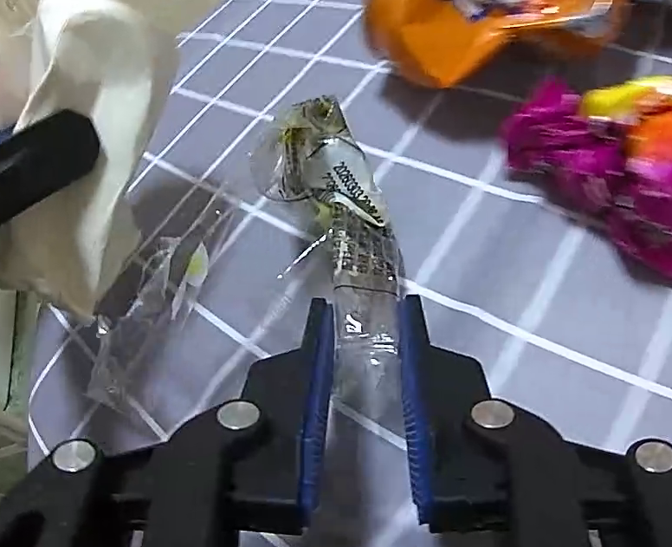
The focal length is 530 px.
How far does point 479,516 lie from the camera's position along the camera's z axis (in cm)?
7.2

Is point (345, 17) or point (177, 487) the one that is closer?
point (177, 487)

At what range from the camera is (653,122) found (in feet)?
0.362

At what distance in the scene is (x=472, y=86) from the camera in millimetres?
179

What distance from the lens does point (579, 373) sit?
11.8 centimetres

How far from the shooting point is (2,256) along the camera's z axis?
121 mm

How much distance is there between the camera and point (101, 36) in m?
0.127

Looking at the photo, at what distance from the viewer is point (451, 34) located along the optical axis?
158 millimetres

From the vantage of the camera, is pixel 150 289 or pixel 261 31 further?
pixel 261 31

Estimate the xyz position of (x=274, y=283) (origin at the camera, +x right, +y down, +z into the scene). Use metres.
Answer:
(-0.019, 0.003, 0.166)

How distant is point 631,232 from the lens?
120 mm

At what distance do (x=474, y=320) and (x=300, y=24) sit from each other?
181mm

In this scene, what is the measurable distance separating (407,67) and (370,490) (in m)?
0.128

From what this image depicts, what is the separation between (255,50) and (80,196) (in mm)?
144

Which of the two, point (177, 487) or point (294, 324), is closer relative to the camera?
point (177, 487)

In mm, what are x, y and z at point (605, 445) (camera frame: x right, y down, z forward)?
(60, 42, 107)

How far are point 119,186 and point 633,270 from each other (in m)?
0.139

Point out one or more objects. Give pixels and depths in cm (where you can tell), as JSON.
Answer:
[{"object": "clear plastic wrapper", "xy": [354, 207]}, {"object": "orange snack bag", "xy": [491, 0], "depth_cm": 16.2}, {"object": "magenta wrapper", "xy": [664, 180], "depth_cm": 10.3}]
